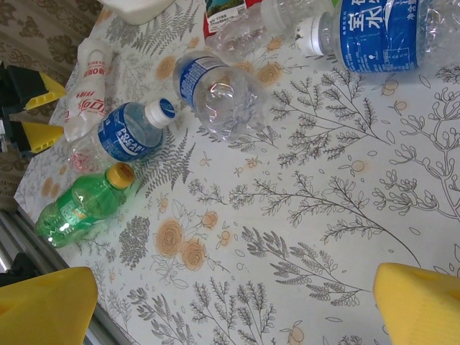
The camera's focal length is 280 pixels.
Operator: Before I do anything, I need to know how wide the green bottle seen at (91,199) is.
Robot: 5.4cm.
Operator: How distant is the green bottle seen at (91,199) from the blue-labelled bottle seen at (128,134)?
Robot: 9.3cm.
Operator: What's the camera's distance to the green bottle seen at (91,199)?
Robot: 33.6cm.
